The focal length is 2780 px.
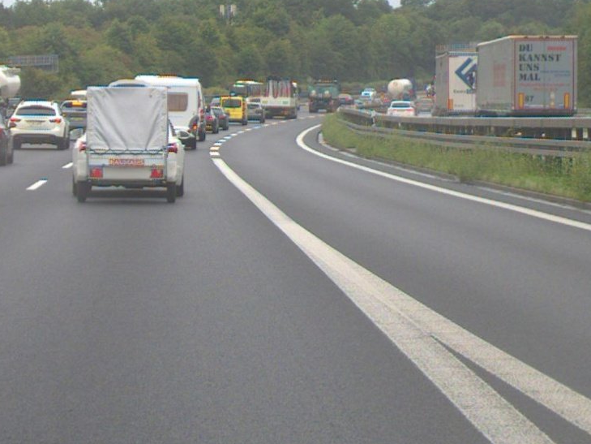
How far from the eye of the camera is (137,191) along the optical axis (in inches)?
1657

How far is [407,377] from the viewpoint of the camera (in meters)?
15.8

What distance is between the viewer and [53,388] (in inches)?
585

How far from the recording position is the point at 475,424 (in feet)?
43.7

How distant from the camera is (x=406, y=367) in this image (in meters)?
16.2

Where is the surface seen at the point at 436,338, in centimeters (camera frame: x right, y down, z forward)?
(92, 76, 1818)

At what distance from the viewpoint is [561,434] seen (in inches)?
511

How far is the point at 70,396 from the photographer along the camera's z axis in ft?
47.2

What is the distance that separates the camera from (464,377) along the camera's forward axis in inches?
619

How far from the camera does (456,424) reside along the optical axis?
13.3m
